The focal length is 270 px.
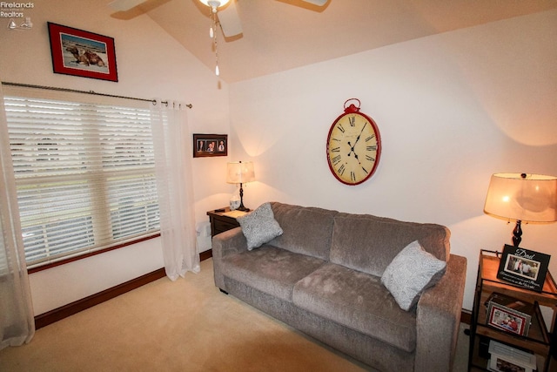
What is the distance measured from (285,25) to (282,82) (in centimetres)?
77

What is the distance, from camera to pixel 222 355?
201 cm

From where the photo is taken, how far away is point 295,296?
208 cm

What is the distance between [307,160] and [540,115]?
6.46ft

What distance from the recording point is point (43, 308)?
240 centimetres

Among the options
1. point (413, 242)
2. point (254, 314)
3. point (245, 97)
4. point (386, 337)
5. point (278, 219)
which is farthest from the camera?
point (245, 97)

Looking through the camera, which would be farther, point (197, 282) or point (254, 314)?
point (197, 282)

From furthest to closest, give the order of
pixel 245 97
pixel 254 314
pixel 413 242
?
pixel 245 97 > pixel 254 314 > pixel 413 242

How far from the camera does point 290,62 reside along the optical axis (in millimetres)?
2986

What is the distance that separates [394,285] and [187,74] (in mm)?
3158

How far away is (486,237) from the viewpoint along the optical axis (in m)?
2.16

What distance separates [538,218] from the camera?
1613 millimetres

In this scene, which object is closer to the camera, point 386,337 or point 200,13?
point 386,337

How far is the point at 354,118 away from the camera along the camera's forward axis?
8.81 ft

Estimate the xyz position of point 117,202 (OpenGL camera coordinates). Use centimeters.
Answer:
(-168, -17, -282)

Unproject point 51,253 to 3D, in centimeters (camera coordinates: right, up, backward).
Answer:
(-204, -61, -242)

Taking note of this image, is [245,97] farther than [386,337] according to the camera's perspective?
Yes

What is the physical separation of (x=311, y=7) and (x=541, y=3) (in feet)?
5.04

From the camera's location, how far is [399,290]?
179 centimetres

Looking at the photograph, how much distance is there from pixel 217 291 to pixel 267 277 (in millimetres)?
892

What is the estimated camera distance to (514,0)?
1.75 meters

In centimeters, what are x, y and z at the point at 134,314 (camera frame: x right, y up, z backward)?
(-136, -121, -254)

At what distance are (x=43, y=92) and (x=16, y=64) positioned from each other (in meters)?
0.25
